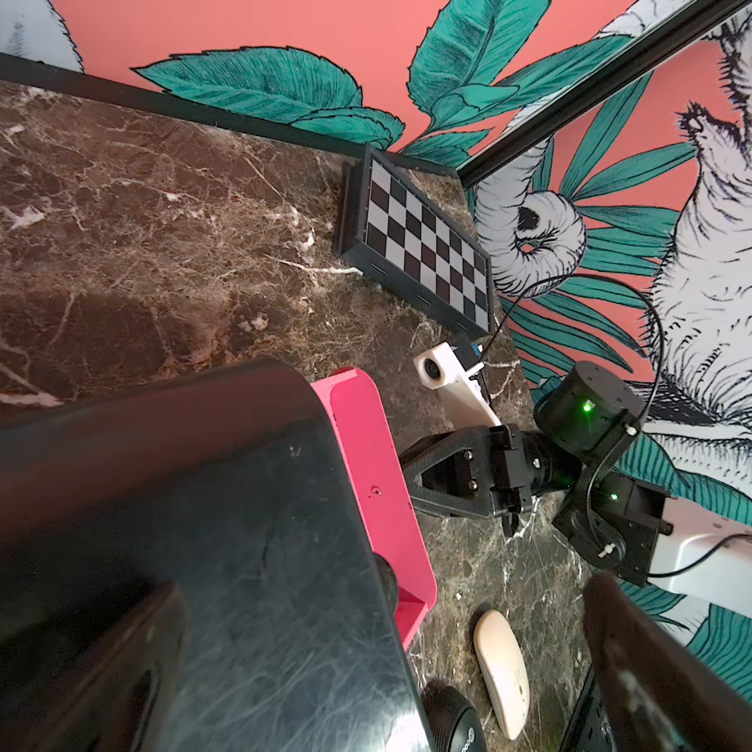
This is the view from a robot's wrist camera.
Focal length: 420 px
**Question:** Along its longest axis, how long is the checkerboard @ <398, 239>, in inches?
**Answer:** About 9.9 in

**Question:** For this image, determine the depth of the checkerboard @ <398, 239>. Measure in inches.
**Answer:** About 18.3 in

